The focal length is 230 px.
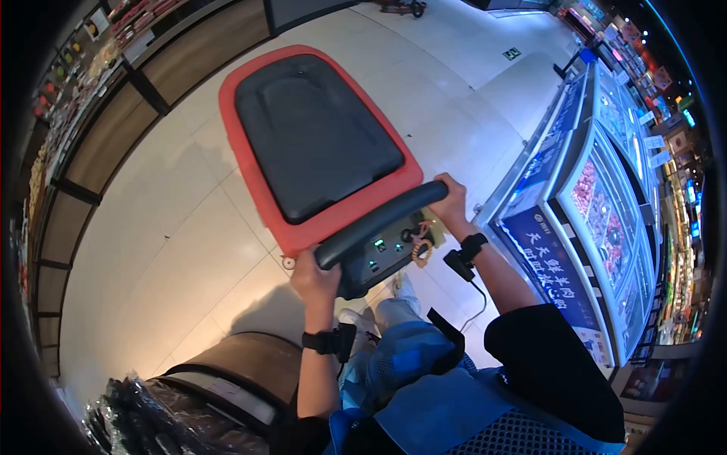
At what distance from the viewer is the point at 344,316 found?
1.159m

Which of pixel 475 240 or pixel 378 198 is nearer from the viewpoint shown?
pixel 475 240

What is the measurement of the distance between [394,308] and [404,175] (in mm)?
474

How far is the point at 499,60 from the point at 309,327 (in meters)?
3.008

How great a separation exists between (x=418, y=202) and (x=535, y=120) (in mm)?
2344

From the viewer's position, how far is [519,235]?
1219mm

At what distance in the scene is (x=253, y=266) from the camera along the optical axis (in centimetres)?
126.2

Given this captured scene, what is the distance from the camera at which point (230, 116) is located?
0.550m

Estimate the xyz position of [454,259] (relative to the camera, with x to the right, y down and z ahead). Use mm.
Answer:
(162, 77, 417)

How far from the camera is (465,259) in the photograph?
39.6cm

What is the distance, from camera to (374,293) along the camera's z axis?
126.7 cm

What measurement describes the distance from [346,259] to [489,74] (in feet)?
7.853

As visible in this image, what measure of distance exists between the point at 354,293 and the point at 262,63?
0.709 metres

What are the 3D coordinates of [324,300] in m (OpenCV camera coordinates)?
(-0.069, 0.127, 0.338)

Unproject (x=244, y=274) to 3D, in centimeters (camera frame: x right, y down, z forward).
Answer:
(-75.2, 34.0, 123.6)

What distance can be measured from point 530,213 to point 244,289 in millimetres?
1676

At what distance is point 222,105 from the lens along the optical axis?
58.3cm

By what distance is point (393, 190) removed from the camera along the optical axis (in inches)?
20.46

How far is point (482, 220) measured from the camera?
4.323ft
